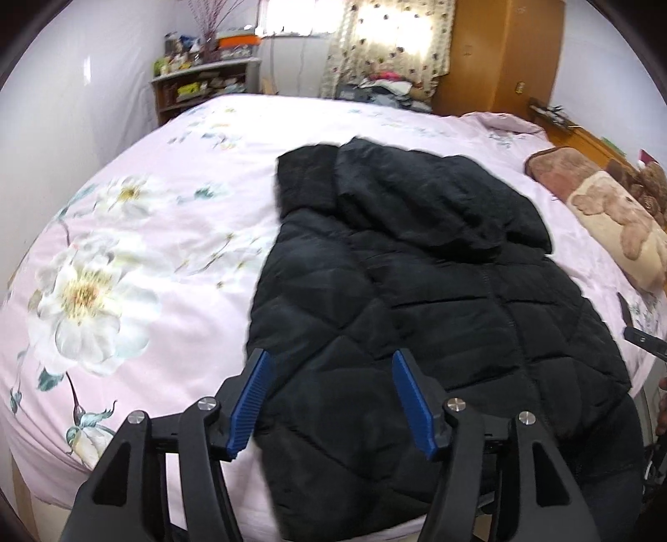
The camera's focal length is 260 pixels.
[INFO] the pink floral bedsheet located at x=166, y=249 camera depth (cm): 25.6
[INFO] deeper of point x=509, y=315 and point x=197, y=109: point x=197, y=109
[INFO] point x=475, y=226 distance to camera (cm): 29.1
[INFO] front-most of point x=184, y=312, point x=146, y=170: point x=184, y=312
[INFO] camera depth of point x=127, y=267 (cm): 22.6
